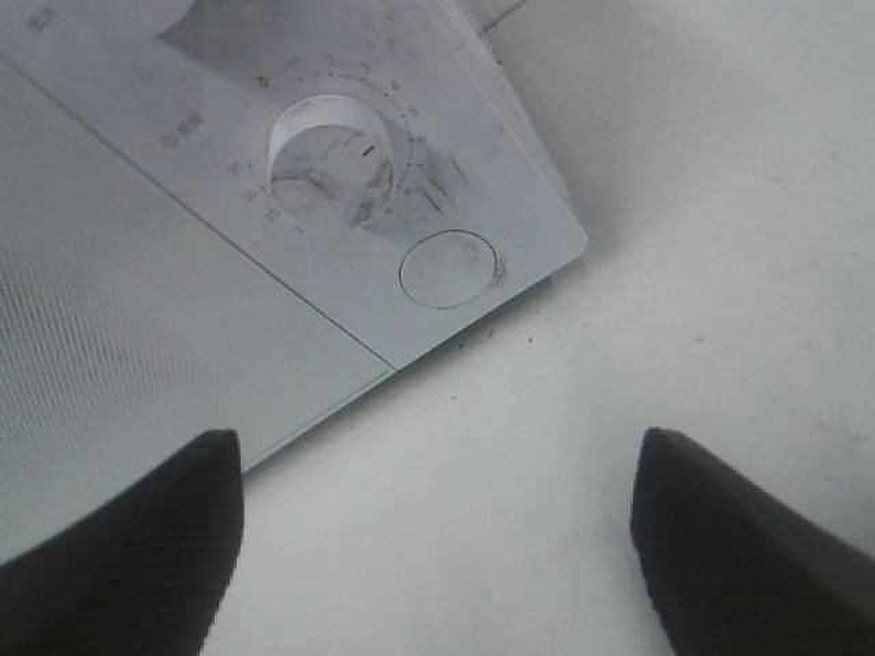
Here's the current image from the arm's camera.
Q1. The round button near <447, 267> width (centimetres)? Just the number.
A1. 3.6

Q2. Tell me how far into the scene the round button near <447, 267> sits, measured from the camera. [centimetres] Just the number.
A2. 24.7

